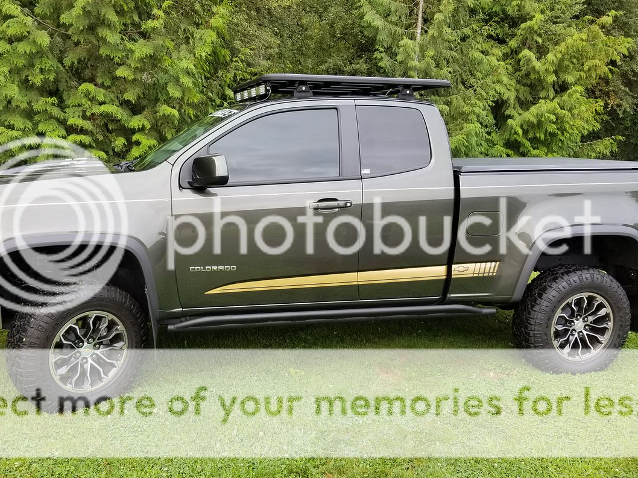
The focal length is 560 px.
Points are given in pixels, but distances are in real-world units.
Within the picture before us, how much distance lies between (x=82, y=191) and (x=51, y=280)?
597 mm

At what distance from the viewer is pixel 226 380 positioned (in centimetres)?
396

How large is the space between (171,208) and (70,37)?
5321 millimetres

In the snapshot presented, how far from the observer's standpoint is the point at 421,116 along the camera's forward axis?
4181mm

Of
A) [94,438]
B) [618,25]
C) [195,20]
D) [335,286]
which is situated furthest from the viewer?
[618,25]

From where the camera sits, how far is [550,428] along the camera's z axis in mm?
3498

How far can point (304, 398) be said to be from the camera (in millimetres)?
3750

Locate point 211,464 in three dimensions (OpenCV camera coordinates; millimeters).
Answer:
(-589, 1239, 3009)

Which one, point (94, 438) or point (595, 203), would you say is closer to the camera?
point (94, 438)

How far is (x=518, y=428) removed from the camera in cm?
348

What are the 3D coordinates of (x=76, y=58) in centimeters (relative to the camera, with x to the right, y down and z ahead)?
(-321, -238, 730)

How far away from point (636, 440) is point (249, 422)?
2.30 meters

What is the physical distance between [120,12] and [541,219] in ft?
20.9

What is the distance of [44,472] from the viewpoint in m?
2.85

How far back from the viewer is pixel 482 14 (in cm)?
1275

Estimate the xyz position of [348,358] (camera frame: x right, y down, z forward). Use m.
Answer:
(0.23, 0.95, 4.43)

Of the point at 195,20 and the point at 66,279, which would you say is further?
the point at 195,20

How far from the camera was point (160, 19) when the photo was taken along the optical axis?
7370 millimetres

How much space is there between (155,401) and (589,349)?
10.5 feet

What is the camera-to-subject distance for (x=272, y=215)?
145 inches

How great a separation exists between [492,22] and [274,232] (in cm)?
1118

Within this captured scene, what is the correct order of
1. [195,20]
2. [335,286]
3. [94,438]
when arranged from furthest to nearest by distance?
1. [195,20]
2. [335,286]
3. [94,438]

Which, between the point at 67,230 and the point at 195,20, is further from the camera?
the point at 195,20
